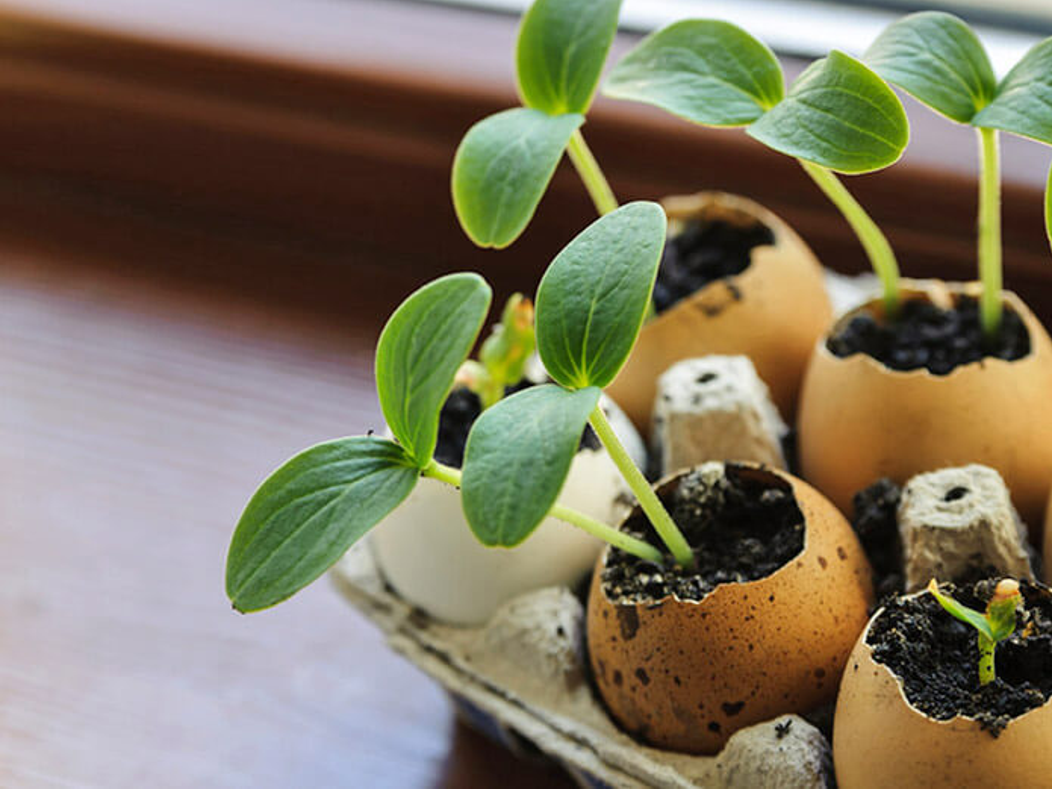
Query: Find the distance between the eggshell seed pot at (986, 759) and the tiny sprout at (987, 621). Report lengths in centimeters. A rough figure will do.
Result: about 2 centimeters
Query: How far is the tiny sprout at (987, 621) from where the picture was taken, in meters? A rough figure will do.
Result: about 0.33 meters
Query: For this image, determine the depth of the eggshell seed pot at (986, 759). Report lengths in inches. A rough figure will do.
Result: about 13 inches
